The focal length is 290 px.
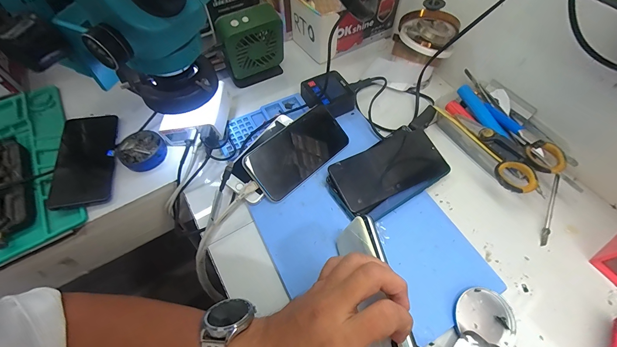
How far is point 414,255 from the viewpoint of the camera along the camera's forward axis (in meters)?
0.346

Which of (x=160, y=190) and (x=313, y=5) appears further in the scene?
(x=313, y=5)

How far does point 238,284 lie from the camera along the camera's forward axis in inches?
13.25

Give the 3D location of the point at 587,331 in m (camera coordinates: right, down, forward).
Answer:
(0.299, 0.169, 0.306)

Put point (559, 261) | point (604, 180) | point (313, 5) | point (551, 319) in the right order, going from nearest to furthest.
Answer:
point (551, 319)
point (559, 261)
point (604, 180)
point (313, 5)

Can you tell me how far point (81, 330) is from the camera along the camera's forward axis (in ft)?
0.849

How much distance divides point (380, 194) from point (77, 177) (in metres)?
0.688

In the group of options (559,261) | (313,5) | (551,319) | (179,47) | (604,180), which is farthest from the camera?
(313,5)

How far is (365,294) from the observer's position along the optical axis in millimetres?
220

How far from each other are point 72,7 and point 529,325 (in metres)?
0.598

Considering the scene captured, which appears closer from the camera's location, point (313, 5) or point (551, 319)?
point (551, 319)

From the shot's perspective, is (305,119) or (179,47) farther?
(305,119)

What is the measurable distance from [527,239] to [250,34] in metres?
0.466

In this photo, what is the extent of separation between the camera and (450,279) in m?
0.329

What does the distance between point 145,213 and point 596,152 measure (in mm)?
628

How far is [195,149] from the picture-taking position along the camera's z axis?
0.392 metres

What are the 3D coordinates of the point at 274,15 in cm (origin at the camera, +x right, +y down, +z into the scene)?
(-5.0, -23.5, 42.5)

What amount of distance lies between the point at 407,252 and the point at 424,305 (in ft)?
0.196

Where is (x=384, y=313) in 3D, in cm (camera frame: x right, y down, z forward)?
(5.5, 10.2, 20.8)

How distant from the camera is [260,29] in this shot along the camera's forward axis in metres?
0.427

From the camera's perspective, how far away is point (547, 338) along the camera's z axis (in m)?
0.303

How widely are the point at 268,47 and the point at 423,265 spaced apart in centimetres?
39.3

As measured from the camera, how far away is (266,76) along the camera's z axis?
0.508m
